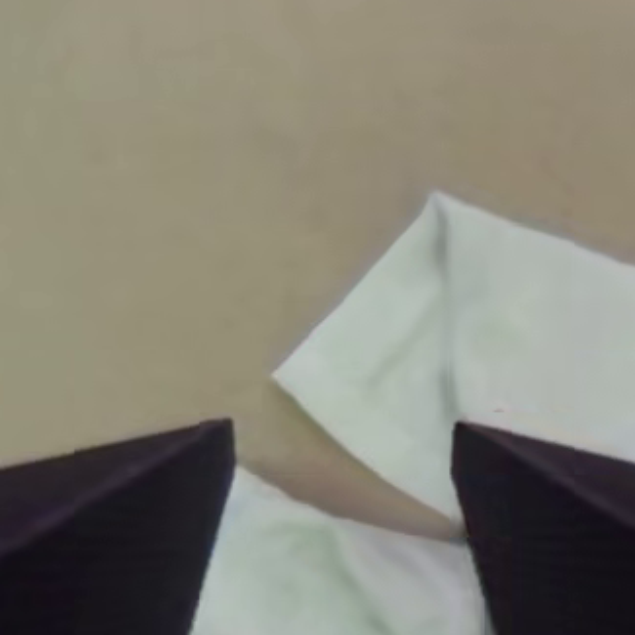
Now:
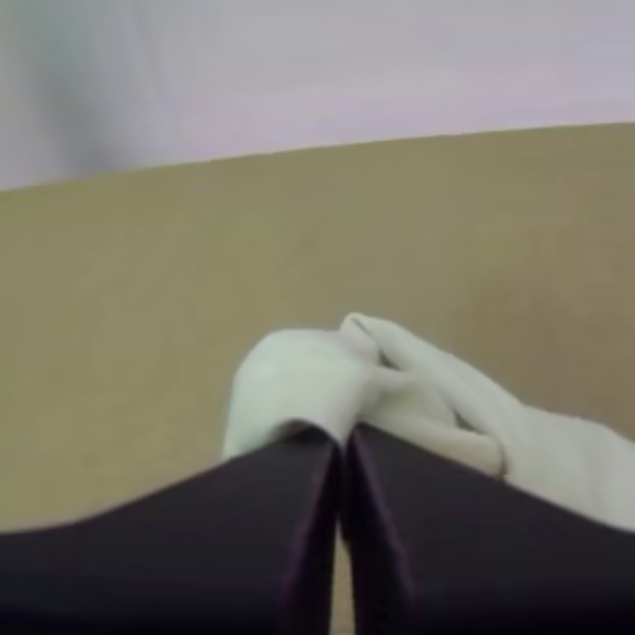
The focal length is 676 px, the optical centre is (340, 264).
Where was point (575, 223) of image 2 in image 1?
out of view
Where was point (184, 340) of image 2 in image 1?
[15, 170]
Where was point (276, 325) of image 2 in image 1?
[110, 135]
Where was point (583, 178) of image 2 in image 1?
out of view
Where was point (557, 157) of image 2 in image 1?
out of view
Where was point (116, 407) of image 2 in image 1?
out of view
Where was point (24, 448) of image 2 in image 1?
out of view
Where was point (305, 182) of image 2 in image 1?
out of view
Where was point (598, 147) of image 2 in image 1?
out of view
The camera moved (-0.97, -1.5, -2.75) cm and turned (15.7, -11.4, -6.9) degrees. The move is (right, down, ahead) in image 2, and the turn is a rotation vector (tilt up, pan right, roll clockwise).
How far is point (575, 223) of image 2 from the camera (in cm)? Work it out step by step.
Same point in image 1: out of view, so can't triangulate
Depth by eye ≈ 37.7 cm
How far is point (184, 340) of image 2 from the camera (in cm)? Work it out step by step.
Same point in image 1: (15, 170)
Lens distortion: too large to triangulate
Depth by eye ≈ 34.9 cm
